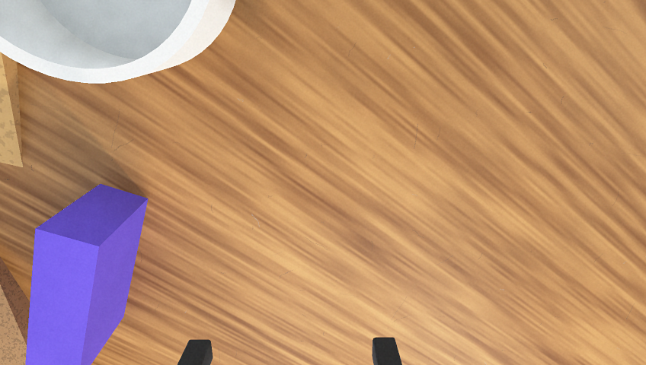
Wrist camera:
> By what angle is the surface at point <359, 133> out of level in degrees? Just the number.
0
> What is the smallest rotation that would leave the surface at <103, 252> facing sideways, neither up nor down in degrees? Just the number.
0
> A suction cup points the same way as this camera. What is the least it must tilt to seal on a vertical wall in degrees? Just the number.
67
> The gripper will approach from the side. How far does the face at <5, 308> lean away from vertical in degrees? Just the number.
80
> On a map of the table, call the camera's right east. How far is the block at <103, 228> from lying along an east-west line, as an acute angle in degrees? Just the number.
69
